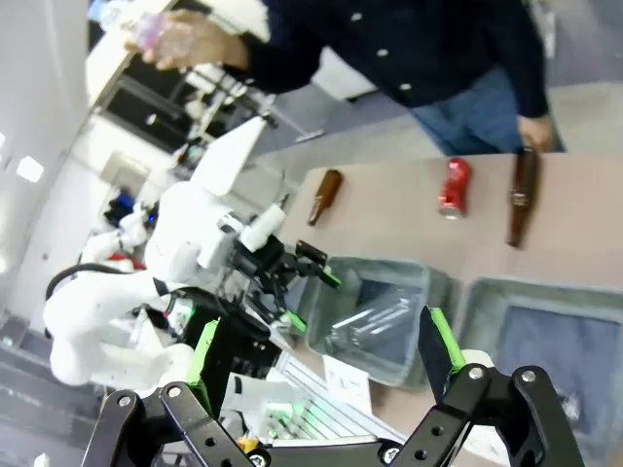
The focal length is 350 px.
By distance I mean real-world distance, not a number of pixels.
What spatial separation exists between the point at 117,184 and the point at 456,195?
5.558 meters

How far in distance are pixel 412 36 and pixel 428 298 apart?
18.29 inches

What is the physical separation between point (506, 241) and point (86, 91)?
520.2 cm

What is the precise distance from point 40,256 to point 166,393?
5.985 m

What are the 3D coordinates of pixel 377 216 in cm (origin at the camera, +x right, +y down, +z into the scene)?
(15.3, -5.9, 88.0)

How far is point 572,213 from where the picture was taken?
0.494m

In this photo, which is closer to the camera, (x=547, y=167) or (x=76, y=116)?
(x=547, y=167)

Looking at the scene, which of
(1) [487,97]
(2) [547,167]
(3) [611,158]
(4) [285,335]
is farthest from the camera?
(4) [285,335]

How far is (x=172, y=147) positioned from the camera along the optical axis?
17.677 ft

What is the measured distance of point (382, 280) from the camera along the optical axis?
74.2 centimetres

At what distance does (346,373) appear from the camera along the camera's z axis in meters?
0.637

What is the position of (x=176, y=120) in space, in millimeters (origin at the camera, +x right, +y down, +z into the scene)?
(-2322, -1995, 5344)

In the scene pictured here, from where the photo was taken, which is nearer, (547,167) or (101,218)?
(547,167)

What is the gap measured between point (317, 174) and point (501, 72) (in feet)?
2.304

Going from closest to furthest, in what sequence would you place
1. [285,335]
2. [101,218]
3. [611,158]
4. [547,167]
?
[611,158] → [547,167] → [285,335] → [101,218]

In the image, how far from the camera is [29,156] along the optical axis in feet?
9.713

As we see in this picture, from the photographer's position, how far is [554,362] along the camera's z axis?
1.392 ft

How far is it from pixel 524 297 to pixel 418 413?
10.79 inches

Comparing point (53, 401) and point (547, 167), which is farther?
point (53, 401)

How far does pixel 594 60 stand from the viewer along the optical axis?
1317 mm

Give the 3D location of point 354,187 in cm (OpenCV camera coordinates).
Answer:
(11.0, -15.1, 100.2)

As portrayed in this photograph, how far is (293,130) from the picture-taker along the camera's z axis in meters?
3.770

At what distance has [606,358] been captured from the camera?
0.359m
